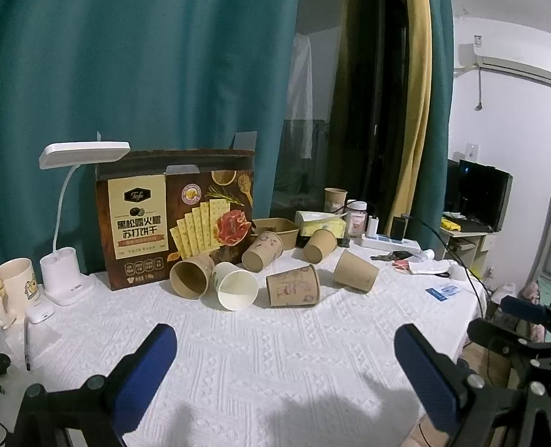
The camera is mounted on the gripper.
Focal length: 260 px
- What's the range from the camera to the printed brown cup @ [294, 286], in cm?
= 42.1
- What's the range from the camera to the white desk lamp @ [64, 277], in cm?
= 36.9
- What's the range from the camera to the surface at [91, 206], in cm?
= 47.1
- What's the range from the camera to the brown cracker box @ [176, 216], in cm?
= 47.6
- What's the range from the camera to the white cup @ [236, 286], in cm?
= 42.5
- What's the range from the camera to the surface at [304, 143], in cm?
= 153.7
